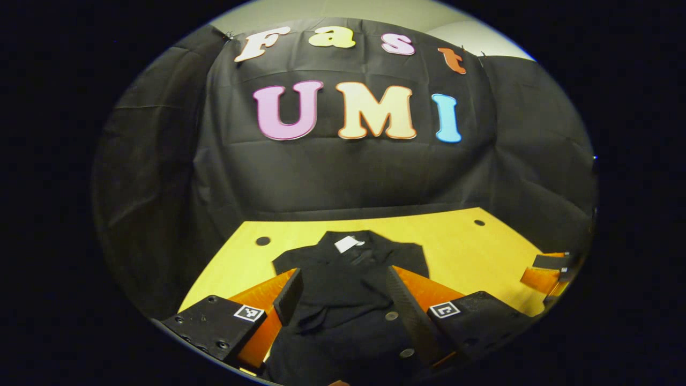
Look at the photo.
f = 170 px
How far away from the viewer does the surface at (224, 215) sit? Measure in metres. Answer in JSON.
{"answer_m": 0.732}
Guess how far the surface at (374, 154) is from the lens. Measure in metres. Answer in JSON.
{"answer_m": 0.683}
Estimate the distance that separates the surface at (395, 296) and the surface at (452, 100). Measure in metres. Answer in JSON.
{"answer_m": 0.917}
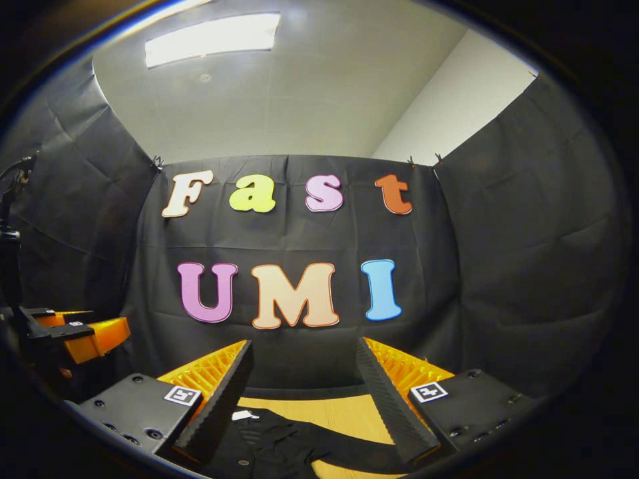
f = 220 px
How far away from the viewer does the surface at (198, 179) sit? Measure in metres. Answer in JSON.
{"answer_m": 1.045}
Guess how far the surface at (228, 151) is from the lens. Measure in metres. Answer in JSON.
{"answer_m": 2.358}
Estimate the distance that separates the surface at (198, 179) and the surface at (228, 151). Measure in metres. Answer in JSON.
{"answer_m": 1.635}
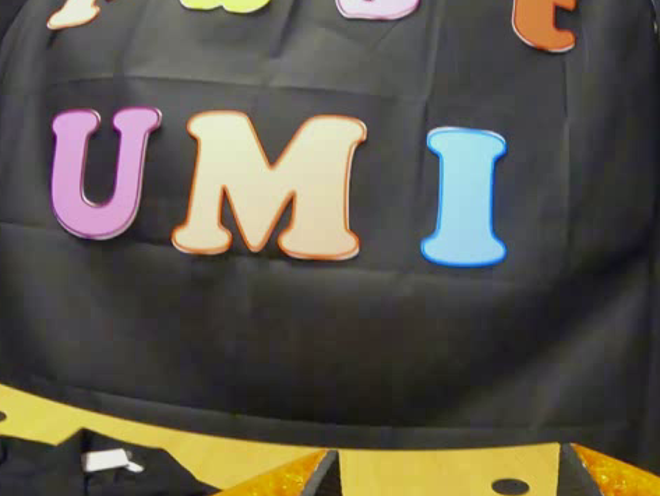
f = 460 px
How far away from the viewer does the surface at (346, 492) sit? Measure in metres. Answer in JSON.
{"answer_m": 0.530}
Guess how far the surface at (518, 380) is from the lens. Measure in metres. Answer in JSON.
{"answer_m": 0.830}
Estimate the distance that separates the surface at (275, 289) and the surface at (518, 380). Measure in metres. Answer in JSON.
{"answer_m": 0.520}
